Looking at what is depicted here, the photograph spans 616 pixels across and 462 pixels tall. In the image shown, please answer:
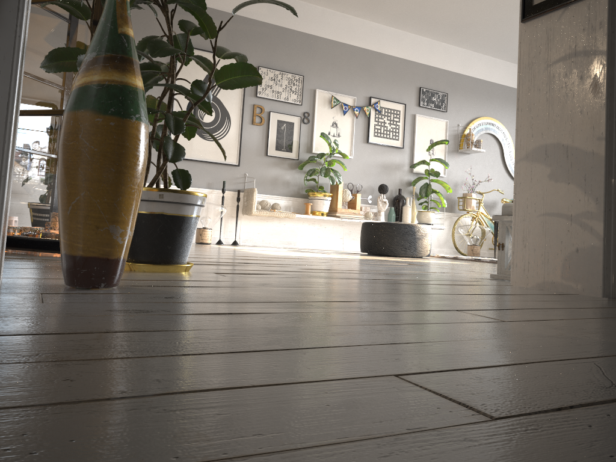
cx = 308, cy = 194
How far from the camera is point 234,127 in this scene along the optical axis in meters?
6.00

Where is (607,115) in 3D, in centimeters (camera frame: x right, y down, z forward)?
(114, -30, 203)

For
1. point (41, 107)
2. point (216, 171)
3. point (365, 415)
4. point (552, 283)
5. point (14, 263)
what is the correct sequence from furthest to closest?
1. point (216, 171)
2. point (41, 107)
3. point (552, 283)
4. point (14, 263)
5. point (365, 415)

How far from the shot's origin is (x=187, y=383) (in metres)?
0.56

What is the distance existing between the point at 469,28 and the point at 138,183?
658cm

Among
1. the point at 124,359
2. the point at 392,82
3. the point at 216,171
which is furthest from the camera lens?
the point at 392,82

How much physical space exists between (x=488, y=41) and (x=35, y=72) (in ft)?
20.9

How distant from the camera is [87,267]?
50.0 inches

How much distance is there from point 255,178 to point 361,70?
6.77 feet

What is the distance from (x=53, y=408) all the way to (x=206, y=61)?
1.86 meters

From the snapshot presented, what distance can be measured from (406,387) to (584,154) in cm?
181

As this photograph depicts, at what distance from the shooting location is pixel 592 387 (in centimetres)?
65

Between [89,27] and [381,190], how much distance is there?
16.3ft

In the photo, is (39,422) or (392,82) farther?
(392,82)

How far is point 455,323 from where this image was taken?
1.11 metres

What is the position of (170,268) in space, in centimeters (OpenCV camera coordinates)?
(-49, 26, 189)

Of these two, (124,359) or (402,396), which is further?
(124,359)

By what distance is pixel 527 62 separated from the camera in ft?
7.77

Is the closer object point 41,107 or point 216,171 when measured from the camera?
point 41,107

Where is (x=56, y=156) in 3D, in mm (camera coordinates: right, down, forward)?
(-1164, -175, 2460)

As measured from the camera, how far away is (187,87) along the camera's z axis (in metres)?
5.76

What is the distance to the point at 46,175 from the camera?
247 cm

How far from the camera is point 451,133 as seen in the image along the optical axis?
757 centimetres
